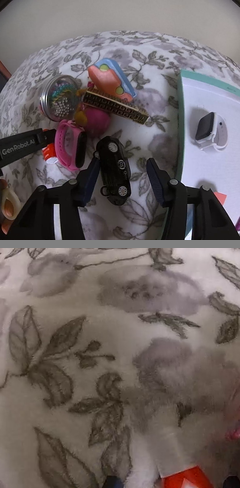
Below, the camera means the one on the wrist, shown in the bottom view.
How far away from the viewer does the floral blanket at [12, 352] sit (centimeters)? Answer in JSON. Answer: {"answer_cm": 15.9}
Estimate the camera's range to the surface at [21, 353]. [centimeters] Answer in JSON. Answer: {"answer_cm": 15.8}
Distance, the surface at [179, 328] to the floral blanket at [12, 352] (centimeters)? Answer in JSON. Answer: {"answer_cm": 11.3}
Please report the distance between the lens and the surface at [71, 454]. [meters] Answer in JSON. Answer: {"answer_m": 0.127}
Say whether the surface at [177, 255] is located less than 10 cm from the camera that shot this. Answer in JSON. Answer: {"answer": false}
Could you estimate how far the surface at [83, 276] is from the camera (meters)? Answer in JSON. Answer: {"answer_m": 0.187}
